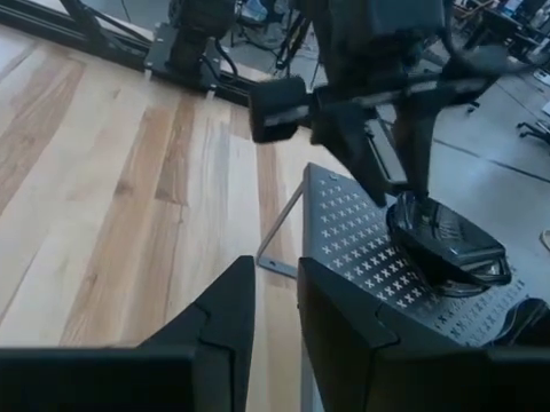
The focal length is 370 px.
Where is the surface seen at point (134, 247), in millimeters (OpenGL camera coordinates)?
(-140, -42, -360)

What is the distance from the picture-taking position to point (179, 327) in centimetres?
6.3

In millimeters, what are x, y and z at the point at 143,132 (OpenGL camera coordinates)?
(-182, 102, -500)

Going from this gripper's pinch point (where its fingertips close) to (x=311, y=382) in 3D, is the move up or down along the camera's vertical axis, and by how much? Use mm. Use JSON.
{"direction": "down", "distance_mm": 69}

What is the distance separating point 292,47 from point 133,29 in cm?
102.7

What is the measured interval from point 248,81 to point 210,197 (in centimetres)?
33.8

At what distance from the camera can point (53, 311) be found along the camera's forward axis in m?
0.283

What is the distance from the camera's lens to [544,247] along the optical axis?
9.800ft

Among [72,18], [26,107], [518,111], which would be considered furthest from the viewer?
[518,111]

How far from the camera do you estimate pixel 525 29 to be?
179.56 inches

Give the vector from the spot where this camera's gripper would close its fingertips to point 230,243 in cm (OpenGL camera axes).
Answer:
(-5.2, -2.3, -31.2)

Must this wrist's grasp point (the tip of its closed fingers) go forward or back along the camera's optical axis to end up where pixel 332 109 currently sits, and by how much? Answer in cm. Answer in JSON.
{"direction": "forward", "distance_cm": 15.0}

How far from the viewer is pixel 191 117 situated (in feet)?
1.892

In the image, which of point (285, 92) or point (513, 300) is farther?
point (513, 300)

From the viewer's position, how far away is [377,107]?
0.277 m

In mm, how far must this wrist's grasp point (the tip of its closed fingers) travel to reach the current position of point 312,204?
190

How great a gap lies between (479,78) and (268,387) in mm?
291

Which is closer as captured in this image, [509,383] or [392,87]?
[509,383]

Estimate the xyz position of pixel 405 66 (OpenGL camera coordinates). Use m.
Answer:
(0.091, 0.098, -0.271)

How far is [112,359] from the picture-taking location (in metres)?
0.034

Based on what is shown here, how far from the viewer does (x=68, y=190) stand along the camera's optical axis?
1.223 feet

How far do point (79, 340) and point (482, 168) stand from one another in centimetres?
398.5

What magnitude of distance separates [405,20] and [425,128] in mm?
80

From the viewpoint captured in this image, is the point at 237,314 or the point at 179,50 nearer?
the point at 237,314

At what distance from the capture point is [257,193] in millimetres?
506

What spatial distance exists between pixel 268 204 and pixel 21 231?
288mm

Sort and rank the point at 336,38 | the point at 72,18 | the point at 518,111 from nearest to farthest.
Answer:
the point at 336,38, the point at 72,18, the point at 518,111
